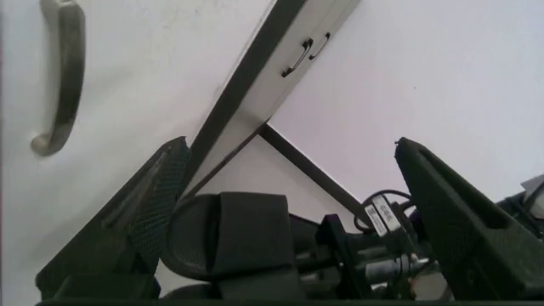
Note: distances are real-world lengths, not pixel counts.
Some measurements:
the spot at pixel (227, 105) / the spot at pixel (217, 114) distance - 0.8 inches
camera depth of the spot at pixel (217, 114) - 17.1 inches
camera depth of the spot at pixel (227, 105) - 17.0 inches
